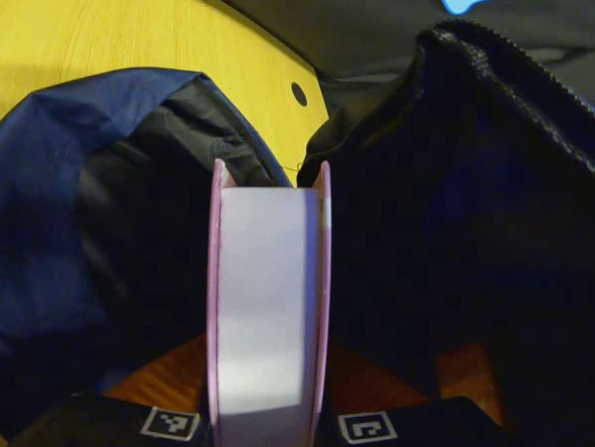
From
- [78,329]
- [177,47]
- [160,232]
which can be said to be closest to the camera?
[78,329]

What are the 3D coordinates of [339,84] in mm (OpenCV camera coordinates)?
(115, -405, 750)

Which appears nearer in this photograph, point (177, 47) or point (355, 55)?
point (177, 47)

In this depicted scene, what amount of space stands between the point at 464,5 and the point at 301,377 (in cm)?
66.5

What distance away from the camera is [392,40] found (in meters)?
0.54

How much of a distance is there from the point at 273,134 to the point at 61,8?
0.36m

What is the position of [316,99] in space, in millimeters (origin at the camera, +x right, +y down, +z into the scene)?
(49, -331, 701)

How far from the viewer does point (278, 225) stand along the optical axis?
0.10 metres

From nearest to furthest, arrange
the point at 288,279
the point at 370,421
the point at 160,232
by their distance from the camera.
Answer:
the point at 370,421
the point at 288,279
the point at 160,232

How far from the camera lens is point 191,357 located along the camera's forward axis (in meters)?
0.10

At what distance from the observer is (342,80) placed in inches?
29.08

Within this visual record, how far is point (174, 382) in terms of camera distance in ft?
0.29

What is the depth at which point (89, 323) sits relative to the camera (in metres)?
0.15

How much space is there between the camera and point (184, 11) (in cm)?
31.4

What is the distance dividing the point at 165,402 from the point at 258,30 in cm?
63.4

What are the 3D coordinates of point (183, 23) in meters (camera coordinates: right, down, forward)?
(-0.141, -0.286, 0.311)

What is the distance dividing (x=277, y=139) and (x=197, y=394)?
1.484ft

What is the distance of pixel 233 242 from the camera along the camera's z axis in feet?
0.31

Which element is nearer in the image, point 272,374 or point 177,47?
point 272,374

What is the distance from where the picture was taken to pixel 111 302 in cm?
16.5

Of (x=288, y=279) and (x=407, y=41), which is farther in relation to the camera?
(x=407, y=41)

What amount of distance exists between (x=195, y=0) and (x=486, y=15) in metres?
0.55

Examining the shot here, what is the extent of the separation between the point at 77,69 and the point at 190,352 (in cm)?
25.3
